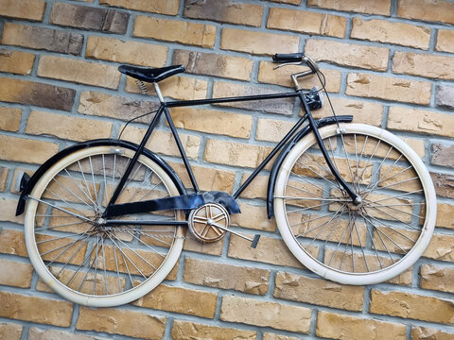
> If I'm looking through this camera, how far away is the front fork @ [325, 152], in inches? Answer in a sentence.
From the lens, the front fork @ [325, 152] is about 74.2 in away.
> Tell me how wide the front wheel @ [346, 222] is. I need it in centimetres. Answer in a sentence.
The estimated width of the front wheel @ [346, 222] is 51.0 cm.
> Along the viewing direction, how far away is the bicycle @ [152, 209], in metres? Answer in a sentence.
The camera sees the bicycle @ [152, 209] at a depth of 1.878 m.
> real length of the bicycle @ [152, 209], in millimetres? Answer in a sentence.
End to end, the bicycle @ [152, 209] spans about 1259 mm.
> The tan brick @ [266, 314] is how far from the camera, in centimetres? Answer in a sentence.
From the lens, the tan brick @ [266, 314] is about 189.3 cm away.
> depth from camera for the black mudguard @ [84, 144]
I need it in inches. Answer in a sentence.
The black mudguard @ [84, 144] appears at a camera distance of 75.6 in.
